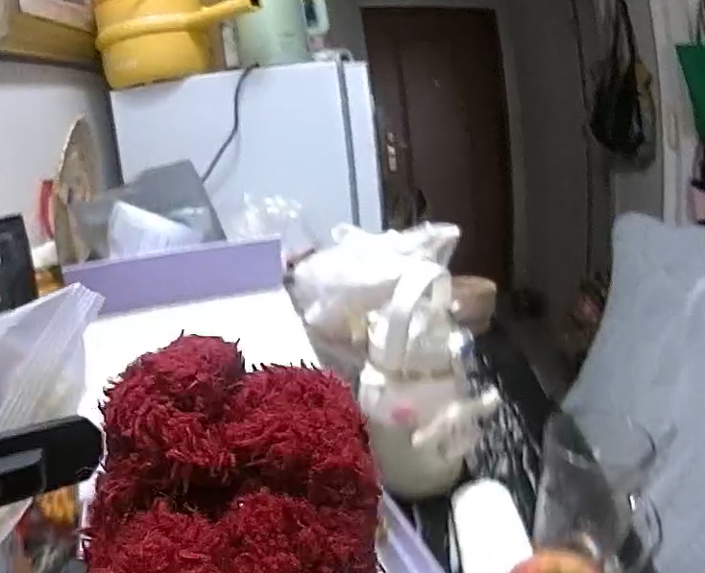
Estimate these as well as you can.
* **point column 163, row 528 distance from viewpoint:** 78 mm
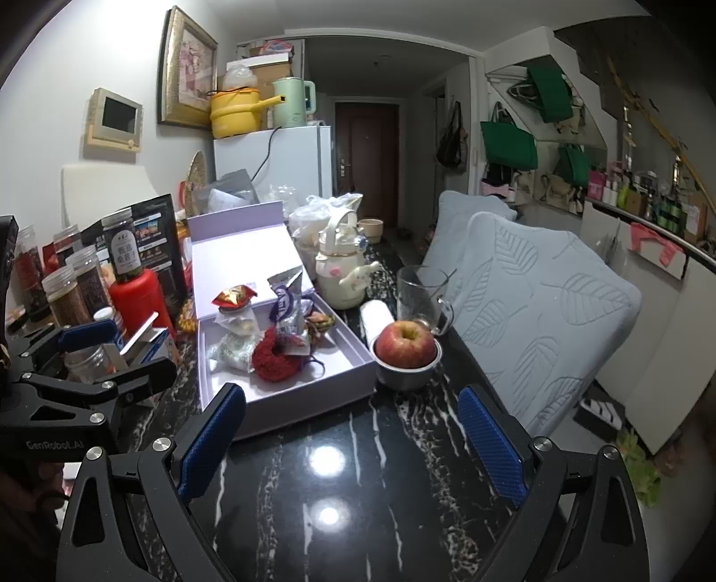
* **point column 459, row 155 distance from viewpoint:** 1880 mm
